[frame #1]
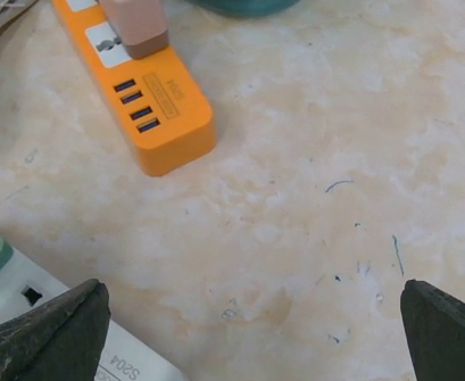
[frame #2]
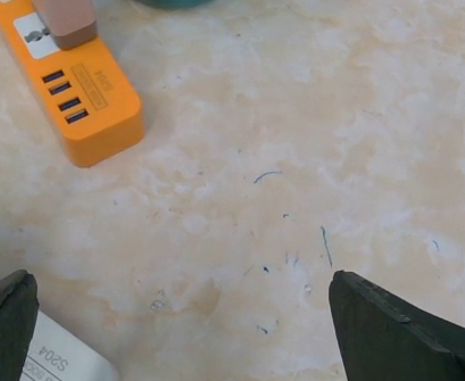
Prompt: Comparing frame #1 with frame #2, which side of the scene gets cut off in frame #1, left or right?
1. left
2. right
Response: 2. right

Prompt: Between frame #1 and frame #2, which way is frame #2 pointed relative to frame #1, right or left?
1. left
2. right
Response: 2. right

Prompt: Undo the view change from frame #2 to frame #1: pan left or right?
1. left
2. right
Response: 2. right

